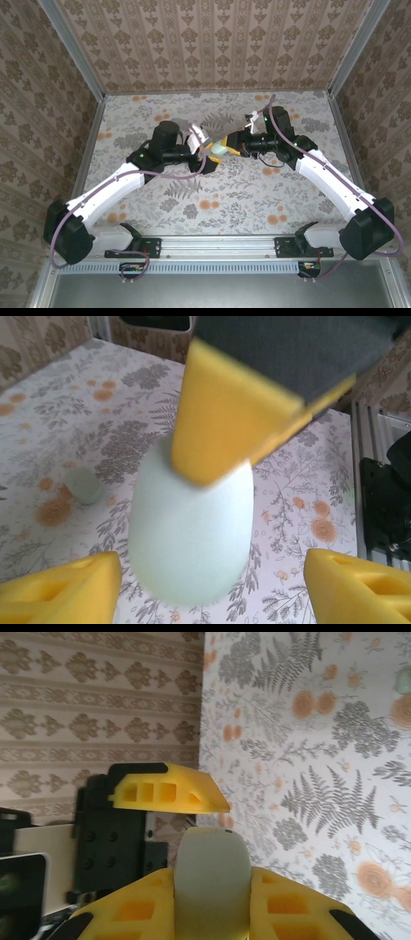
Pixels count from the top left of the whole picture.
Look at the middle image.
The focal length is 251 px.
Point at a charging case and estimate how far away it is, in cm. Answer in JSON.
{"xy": [193, 535], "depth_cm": 7.8}
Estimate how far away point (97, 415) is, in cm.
49.0
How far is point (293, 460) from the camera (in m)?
0.48
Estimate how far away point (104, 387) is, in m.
0.55
